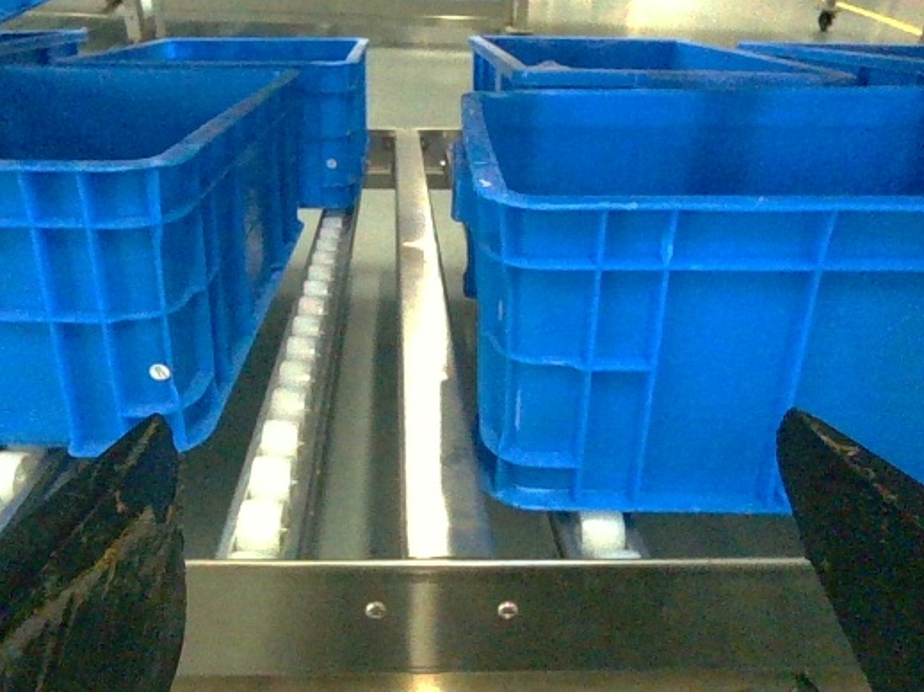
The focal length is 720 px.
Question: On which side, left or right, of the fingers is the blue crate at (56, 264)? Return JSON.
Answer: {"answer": "left"}

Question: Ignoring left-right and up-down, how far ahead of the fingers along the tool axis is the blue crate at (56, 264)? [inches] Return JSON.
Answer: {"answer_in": 8.7}

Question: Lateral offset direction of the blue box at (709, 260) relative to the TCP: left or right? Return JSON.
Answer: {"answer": "right"}

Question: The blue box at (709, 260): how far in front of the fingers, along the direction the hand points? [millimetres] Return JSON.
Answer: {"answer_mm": 185}

